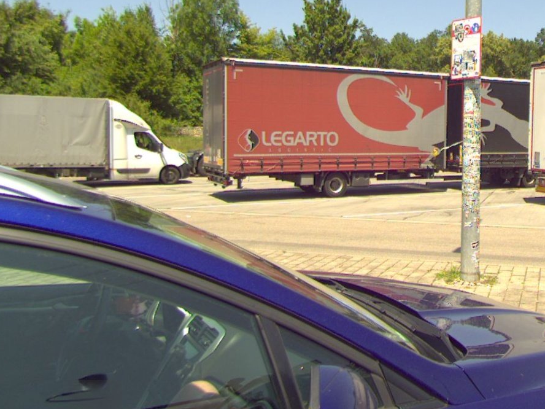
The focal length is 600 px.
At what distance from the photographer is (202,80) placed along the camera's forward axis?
64.4 ft

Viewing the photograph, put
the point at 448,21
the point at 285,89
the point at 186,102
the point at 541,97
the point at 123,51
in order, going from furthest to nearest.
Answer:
the point at 186,102 → the point at 123,51 → the point at 285,89 → the point at 541,97 → the point at 448,21

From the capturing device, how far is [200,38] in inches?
1662

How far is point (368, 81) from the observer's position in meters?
19.1

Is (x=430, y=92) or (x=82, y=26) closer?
(x=430, y=92)

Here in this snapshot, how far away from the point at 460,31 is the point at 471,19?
161mm

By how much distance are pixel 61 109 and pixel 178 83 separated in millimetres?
19693

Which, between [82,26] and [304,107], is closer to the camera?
[304,107]

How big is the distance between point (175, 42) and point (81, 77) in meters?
6.32

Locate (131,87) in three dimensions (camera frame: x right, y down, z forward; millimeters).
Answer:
(-8619, -7120, 40153)

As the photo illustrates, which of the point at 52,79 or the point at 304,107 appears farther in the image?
the point at 52,79

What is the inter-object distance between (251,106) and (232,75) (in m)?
1.00

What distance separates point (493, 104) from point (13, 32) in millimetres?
33540

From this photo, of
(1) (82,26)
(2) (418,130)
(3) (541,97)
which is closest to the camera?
(3) (541,97)

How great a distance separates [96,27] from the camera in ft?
148

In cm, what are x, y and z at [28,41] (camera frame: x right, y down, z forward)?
(-1470, -976, 4038)

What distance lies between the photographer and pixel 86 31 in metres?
46.5

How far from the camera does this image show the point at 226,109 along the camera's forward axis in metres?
17.7

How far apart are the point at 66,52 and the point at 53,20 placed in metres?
3.79

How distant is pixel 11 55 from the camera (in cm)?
4067

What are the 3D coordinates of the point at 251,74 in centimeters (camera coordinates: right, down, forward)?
(-56, -363, 1786)

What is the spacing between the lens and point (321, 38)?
43029mm

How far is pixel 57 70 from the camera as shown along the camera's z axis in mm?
40924
